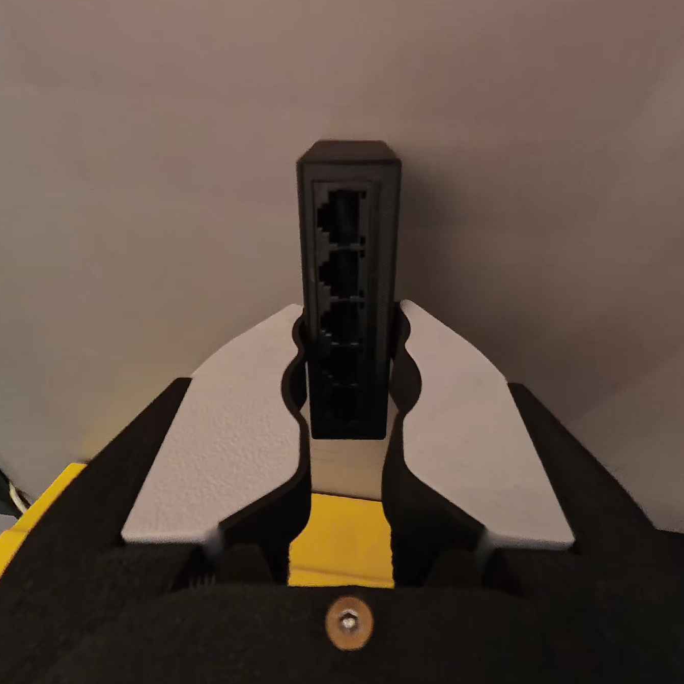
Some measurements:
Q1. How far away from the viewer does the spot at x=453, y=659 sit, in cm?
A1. About 4.7cm.

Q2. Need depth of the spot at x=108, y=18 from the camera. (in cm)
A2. It's roughly 12.4cm from the lens.

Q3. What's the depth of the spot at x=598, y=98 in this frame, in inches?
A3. 4.7in, roughly.

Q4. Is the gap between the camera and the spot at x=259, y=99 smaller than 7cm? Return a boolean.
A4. False

